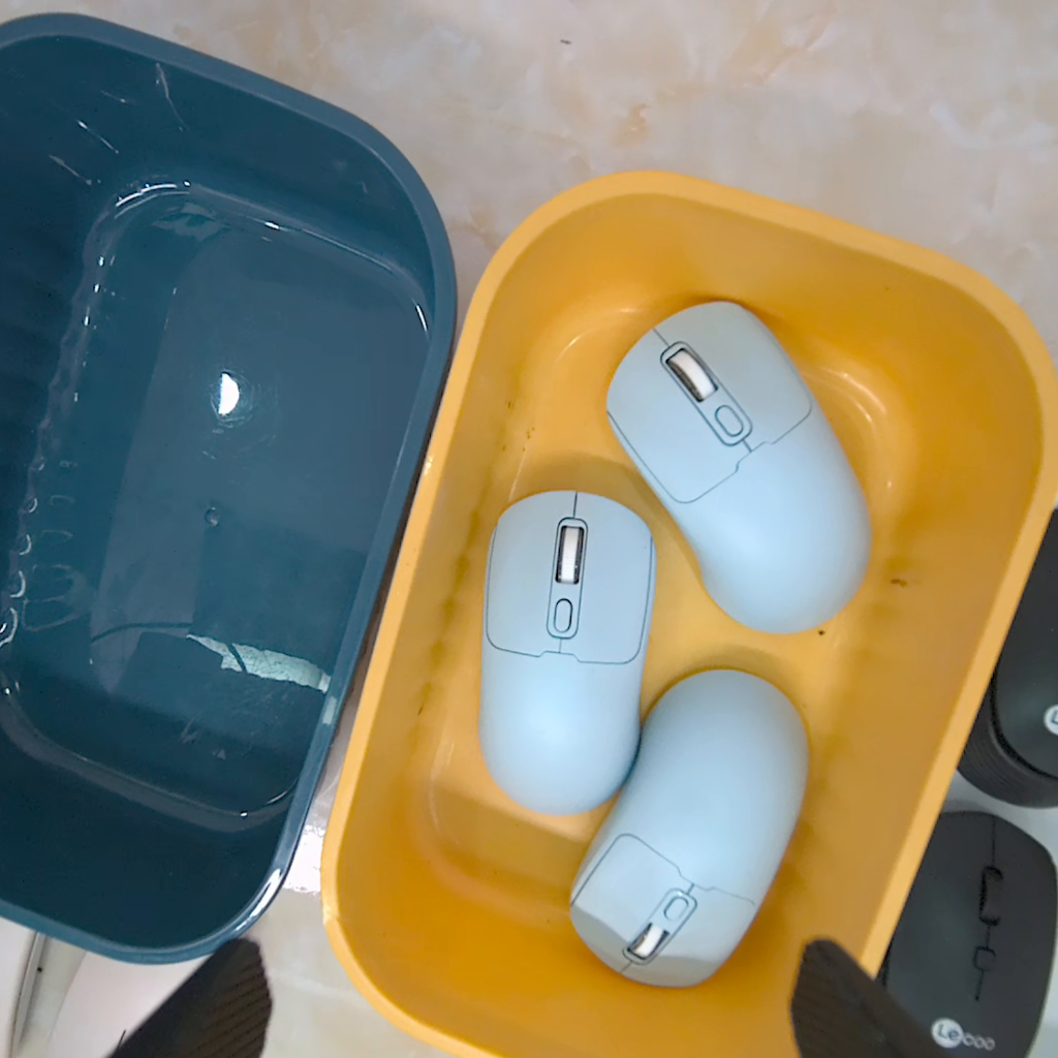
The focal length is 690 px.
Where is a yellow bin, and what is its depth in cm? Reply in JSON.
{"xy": [921, 359], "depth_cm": 21.3}
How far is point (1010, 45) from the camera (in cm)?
23.6
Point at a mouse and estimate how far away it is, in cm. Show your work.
Pixel: (728, 441)
Endpoints: (660, 323), (833, 617)
Size in the image = √((833 − 660)² + (617 − 323)²) = 341 px
True size ≈ 10.7 cm
Depth = focal length × true size / size in the image = 690 × 10.7 / 341 = 21.7 cm
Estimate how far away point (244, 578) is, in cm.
26.1
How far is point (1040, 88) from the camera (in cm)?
23.6
